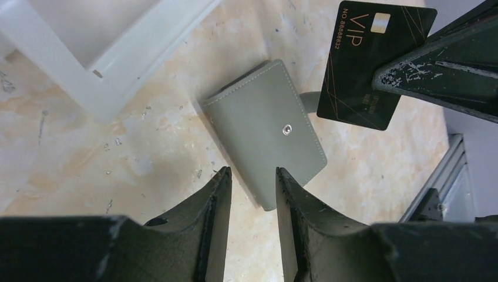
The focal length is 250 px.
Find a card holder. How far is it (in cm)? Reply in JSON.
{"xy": [256, 111], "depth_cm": 19.1}
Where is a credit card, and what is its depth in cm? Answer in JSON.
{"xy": [381, 30], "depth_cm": 15.7}
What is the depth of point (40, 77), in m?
0.13
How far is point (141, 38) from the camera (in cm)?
12.4
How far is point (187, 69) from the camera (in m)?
0.18
